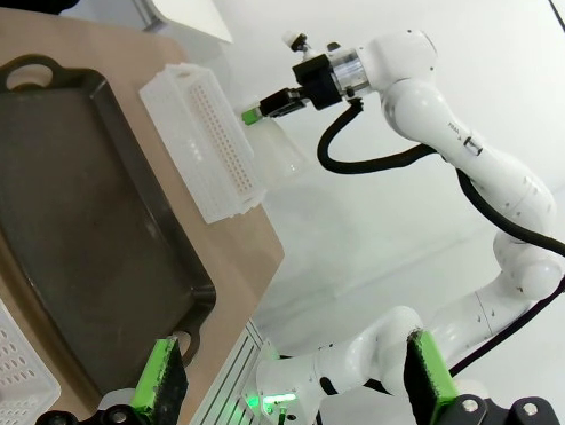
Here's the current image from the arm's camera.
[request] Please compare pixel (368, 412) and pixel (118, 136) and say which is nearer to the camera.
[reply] Pixel (118, 136)
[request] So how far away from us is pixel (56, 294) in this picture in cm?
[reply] About 37 cm
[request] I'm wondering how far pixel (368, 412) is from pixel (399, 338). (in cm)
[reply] About 115 cm
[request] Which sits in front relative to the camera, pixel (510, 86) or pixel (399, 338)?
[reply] Pixel (399, 338)
